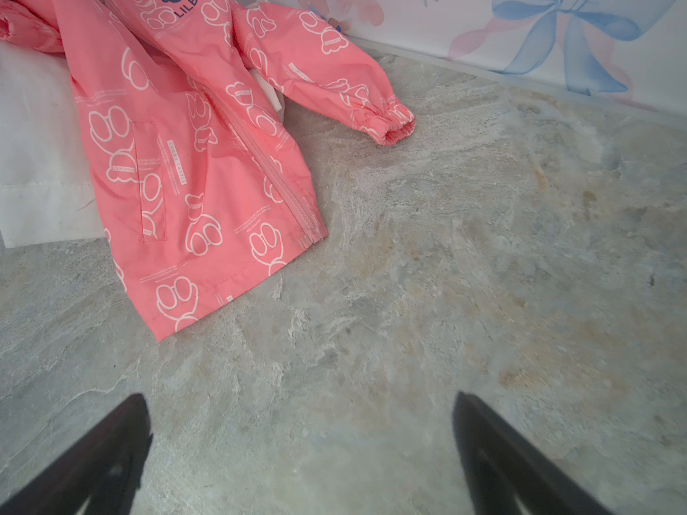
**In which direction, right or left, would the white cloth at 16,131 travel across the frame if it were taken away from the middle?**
left

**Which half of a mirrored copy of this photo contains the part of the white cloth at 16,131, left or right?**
right

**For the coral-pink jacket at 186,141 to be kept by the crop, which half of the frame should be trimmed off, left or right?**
right

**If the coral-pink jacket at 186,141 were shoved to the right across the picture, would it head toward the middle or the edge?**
the middle

